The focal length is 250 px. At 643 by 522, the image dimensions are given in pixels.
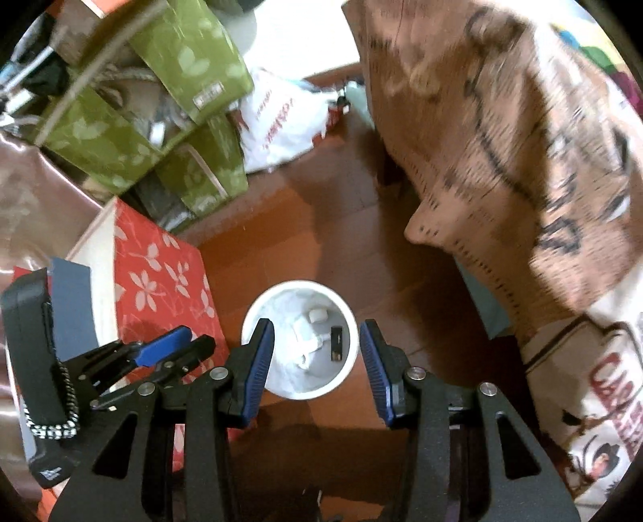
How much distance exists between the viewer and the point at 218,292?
622 mm

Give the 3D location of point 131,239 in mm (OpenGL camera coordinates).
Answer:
(-355, 51, -383)

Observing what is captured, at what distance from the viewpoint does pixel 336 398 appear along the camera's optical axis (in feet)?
1.56

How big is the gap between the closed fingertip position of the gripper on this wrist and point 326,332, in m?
0.41

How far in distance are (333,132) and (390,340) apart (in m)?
0.63

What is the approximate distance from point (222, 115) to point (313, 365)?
679mm

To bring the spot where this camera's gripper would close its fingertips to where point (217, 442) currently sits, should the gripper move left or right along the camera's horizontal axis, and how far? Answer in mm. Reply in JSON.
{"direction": "left", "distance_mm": 26}

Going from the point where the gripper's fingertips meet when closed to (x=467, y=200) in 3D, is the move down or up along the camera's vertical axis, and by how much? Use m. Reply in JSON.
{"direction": "up", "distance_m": 0.090}

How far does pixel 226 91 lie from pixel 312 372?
1.904 feet

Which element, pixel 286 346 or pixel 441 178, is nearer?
pixel 441 178

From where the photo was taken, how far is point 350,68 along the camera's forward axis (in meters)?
0.75

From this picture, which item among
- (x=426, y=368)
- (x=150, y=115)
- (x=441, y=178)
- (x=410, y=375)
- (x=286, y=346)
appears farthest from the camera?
(x=286, y=346)

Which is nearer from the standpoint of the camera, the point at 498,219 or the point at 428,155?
the point at 498,219

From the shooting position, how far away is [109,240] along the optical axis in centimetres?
33.8

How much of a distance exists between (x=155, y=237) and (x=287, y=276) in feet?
1.06

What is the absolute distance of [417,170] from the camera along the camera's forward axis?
0.922 ft

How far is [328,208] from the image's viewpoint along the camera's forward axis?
0.62m

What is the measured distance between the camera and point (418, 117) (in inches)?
9.02

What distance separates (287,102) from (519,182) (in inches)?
24.12

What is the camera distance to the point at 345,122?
2.336ft

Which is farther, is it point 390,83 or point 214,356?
point 214,356

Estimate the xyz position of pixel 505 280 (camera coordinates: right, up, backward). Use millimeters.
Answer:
(179, -13, -181)

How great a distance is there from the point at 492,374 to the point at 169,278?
2.397 ft

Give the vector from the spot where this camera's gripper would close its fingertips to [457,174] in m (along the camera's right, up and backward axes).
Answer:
(0.112, 0.108, -0.033)

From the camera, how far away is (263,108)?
22.25 inches

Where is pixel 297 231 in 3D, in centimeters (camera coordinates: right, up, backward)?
(-4.2, 8.7, -62.0)

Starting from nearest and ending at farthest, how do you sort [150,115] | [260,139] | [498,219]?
[498,219]
[150,115]
[260,139]
